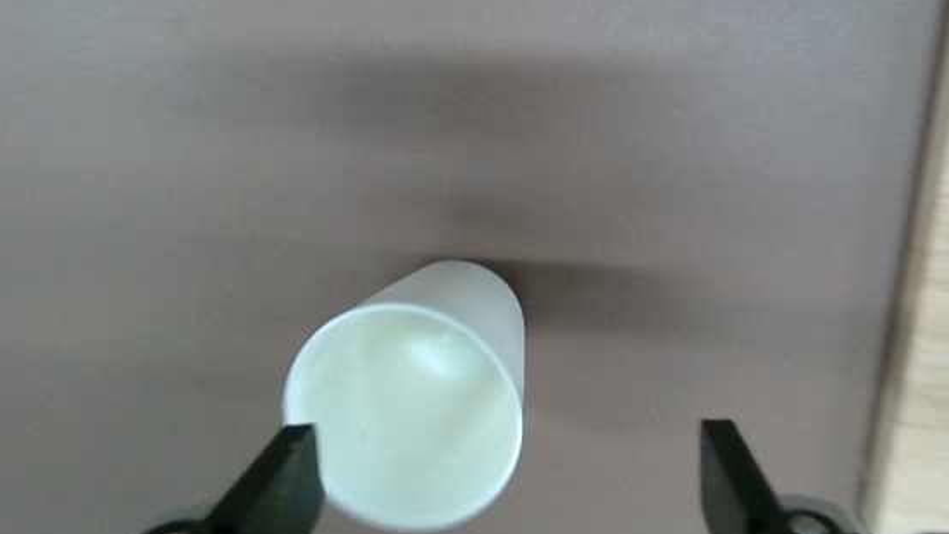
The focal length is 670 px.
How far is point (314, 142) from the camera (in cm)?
27.4
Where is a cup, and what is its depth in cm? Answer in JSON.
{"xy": [412, 421], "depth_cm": 25.9}
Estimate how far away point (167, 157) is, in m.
0.281
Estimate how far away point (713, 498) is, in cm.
13.6
